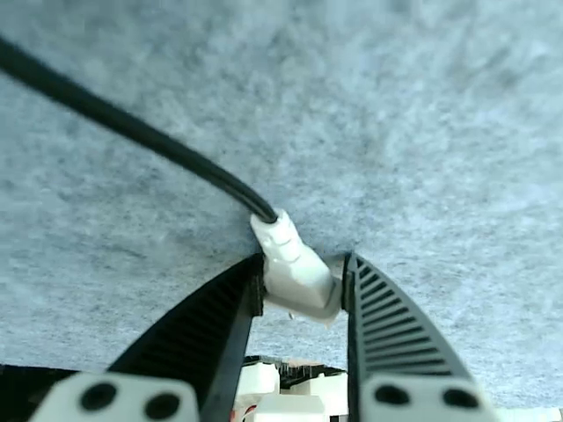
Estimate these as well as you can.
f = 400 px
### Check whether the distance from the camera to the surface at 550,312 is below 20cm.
Yes

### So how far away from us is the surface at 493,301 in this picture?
14.8cm

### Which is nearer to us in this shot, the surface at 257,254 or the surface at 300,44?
The surface at 300,44

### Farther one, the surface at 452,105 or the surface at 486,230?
The surface at 486,230

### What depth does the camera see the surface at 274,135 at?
7.9cm

